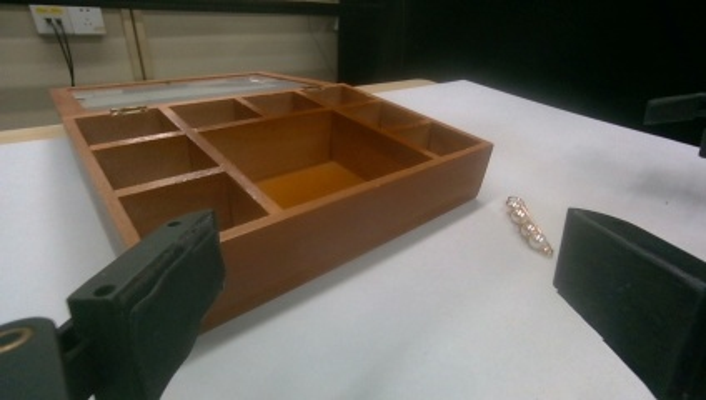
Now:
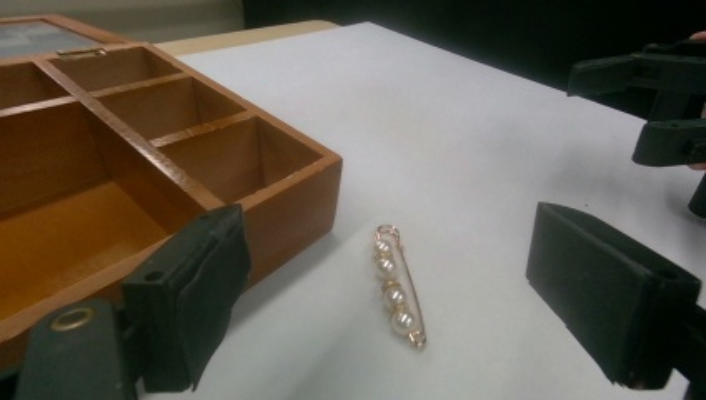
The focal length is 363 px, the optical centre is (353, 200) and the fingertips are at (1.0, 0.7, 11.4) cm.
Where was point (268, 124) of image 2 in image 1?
[440, 126]
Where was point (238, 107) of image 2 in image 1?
[419, 117]
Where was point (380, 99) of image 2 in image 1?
[488, 130]
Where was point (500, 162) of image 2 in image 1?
[591, 173]
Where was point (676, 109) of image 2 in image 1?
out of view
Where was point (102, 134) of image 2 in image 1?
[344, 128]
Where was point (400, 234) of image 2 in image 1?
[524, 201]
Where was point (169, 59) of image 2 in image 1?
[363, 92]
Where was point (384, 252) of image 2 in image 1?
[516, 207]
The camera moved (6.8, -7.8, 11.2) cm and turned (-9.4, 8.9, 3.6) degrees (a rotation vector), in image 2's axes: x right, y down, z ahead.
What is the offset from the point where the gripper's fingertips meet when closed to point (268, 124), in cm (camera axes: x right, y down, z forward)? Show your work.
In image 1: (440, 126)
Lens distortion: small
With the camera's turn undone = (440, 126) rotated by (9.4, -8.9, -3.6) degrees = (378, 60)
Parallax in x = 378 - 268 = 110 px
Pixels from centre = 378 - 353 = 25 px
Depth = (focal length * move right - pixels from centre * move ahead) / parallax = (363 * 6.8 - 25 * 11.2) / 110 = (2468.4 - 280) / 110 = 2188.4 / 110 = 19.9 cm
Right of the camera = (x - centre x) * depth / focal length = (268 - 353) * 19.9 / 363 = -4.7 cm
Down from the camera = (y - centre y) * depth / focal length = (124 - 200) * 19.9 / 363 = -4.2 cm
From the fingertips = (right, down, depth) - fingertips = (-4.7, -4.2, 19.9) - (1.0, 0.7, 11.4) = (-5.7, -4.9, 8.5) cm
If I closed now, would that point be between the fingertips? no
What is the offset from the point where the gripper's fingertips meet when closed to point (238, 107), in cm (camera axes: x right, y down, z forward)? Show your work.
In image 1: (419, 117)
Lens distortion: small
With the camera's turn undone = (419, 117) rotated by (9.4, -8.9, -3.6) degrees = (356, 51)
Parallax in x = 356 - 238 = 118 px
Pixels from centre = 356 - 353 = 3 px
Depth = (focal length * move right - pixels from centre * move ahead) / parallax = (363 * 6.8 - 3 * 11.2) / 118 = (2468.4 - 33.6) / 118 = 2434.8 / 118 = 20.6 cm
Right of the camera = (x - centre x) * depth / focal length = (238 - 353) * 20.6 / 363 = -6.5 cm
Down from the camera = (y - centre y) * depth / focal length = (107 - 200) * 20.6 / 363 = -5.3 cm
From the fingertips = (right, down, depth) - fingertips = (-6.5, -5.3, 20.6) - (1.0, 0.7, 11.4) = (-7.5, -6.0, 9.2) cm
If I closed now, would that point be between the fingertips? no
